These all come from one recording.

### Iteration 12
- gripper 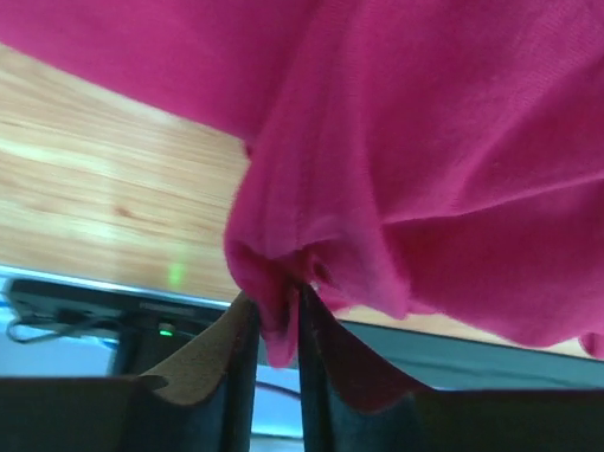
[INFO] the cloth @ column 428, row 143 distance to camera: 5.3 in.
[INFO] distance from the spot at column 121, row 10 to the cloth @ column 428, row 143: 3.5 in.
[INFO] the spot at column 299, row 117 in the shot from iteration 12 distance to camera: 4.9 in.
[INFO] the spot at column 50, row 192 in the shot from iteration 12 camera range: 7.7 in.

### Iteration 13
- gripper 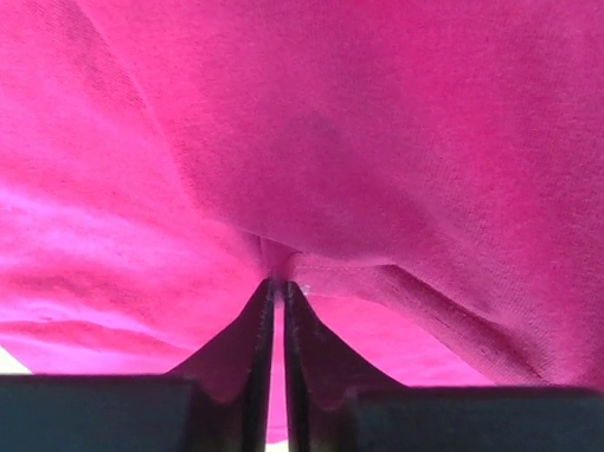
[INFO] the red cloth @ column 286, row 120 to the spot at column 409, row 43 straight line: 1.2 in.
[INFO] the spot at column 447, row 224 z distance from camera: 4.1 in.
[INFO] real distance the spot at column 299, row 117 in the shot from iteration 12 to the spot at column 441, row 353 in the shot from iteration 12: 12.0 in.
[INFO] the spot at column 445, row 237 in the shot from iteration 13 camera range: 4.2 in.

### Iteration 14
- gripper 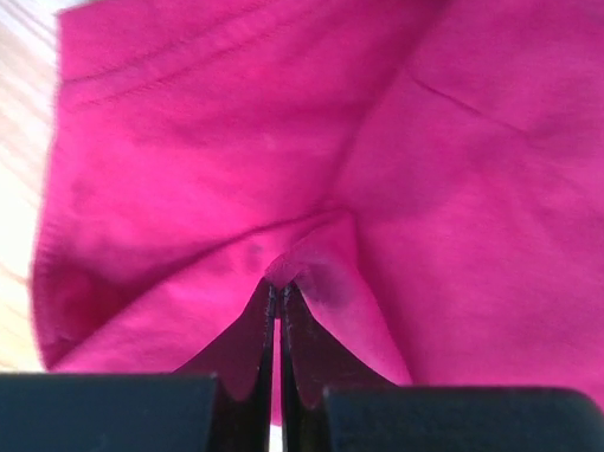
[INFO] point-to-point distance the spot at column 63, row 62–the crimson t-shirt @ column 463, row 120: 4.5 in.
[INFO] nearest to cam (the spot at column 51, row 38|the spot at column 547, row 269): The spot at column 51, row 38.
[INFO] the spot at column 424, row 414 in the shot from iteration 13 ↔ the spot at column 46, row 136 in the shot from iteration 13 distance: 4.5 in.

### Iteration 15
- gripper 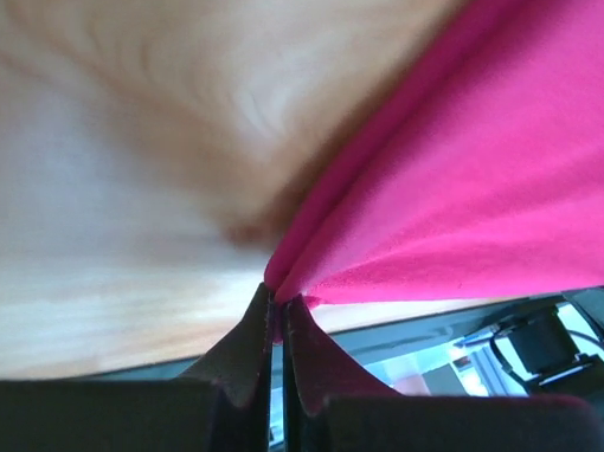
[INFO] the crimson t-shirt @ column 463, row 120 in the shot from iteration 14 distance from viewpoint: 5.0 in.

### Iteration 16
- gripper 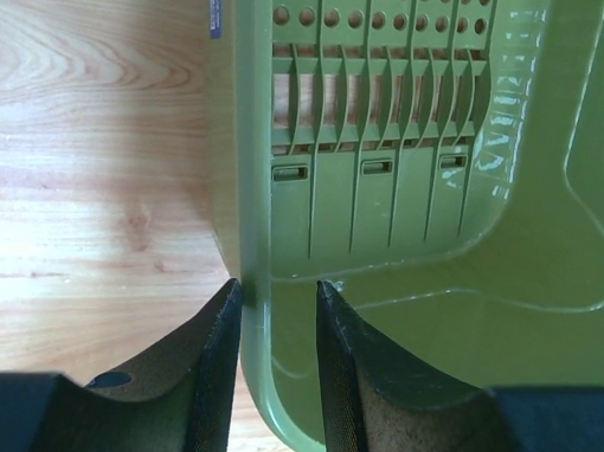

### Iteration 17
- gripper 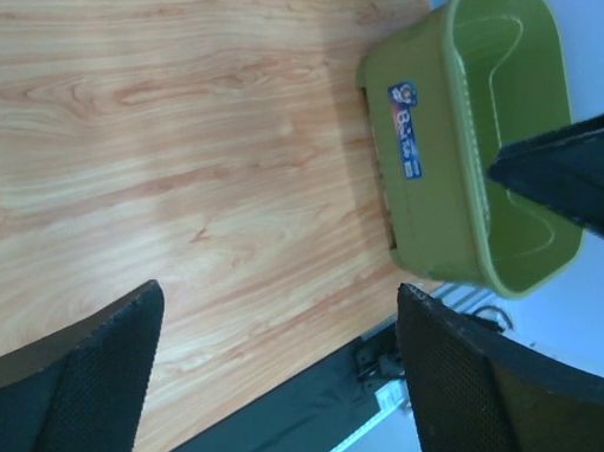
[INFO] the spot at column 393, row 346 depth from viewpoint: 26.2 in.
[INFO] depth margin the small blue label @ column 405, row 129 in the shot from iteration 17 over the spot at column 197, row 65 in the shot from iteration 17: 3.4 in.
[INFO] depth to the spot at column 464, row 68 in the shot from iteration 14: 4.7 in.
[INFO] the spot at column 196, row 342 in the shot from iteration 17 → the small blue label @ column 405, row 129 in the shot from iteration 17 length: 14.2 in.
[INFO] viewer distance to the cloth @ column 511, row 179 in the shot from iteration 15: 5.4 in.
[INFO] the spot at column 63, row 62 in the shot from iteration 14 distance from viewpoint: 5.1 in.
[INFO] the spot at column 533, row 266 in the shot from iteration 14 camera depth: 5.9 in.
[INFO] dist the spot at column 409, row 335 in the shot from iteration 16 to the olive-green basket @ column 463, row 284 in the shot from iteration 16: 2.7 in.
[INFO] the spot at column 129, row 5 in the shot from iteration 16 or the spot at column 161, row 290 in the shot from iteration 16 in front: The spot at column 129, row 5 in the shot from iteration 16.
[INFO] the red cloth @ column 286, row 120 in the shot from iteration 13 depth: 3.9 in.
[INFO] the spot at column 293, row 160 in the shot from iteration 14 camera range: 5.5 in.
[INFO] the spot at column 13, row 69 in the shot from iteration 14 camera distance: 5.2 in.
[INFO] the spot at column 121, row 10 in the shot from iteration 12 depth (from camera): 4.4 in.
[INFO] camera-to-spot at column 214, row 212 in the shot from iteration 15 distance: 4.4 in.
